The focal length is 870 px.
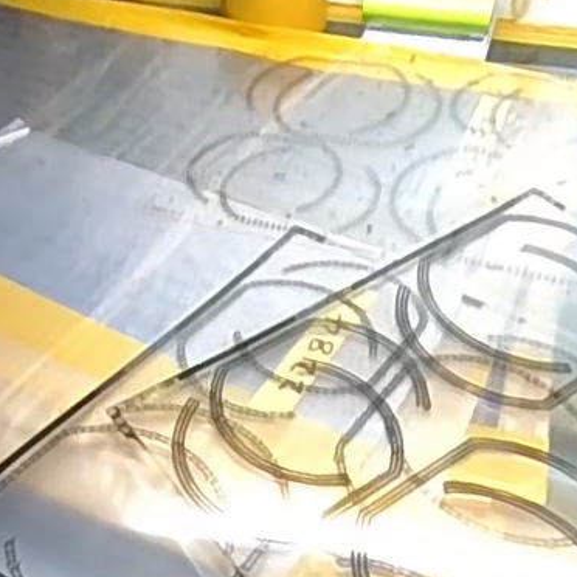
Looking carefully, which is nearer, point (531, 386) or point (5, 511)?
point (5, 511)

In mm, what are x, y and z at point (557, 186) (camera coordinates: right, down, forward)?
(163, -62, 534)

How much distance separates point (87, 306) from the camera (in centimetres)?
46.1

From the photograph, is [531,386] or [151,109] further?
[151,109]

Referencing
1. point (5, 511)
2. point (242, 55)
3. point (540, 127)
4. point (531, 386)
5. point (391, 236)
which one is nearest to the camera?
point (5, 511)

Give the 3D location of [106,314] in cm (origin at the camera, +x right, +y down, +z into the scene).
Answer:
(-9.7, 1.4, 45.6)

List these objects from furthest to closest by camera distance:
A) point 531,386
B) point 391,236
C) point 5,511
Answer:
point 391,236 > point 531,386 > point 5,511

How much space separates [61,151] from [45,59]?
0.519 ft

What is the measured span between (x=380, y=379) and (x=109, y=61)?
403 millimetres

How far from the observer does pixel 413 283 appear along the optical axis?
1.547 feet

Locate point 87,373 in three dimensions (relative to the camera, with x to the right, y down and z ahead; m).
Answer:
(-0.101, 0.042, 0.429)

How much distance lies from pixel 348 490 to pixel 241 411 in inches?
2.52

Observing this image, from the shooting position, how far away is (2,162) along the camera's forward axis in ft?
1.88

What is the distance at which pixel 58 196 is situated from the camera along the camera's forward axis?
0.54 m

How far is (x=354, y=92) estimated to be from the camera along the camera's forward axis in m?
0.63

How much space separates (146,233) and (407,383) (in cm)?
18.9

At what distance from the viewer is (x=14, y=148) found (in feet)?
1.92

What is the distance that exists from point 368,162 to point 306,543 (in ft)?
0.95

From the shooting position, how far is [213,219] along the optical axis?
52.3 cm

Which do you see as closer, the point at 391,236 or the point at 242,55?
the point at 391,236

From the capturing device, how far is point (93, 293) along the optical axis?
0.47 meters

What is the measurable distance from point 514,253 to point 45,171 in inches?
11.90

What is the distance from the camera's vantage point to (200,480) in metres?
0.37
